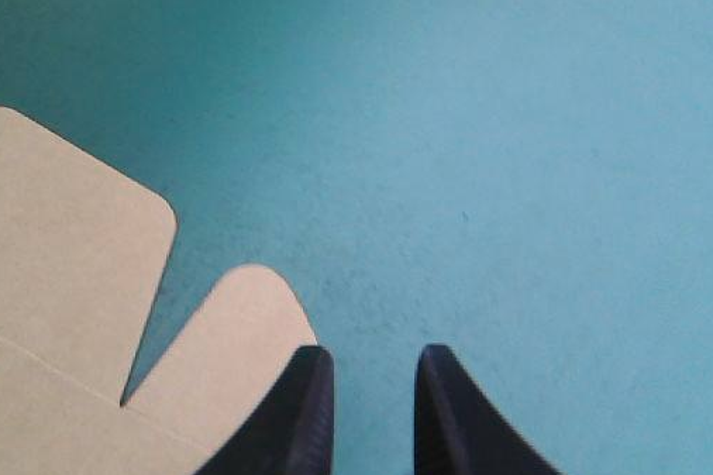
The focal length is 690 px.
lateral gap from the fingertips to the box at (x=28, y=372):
16 cm left
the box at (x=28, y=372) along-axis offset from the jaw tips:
19 cm
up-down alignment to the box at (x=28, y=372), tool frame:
12 cm down
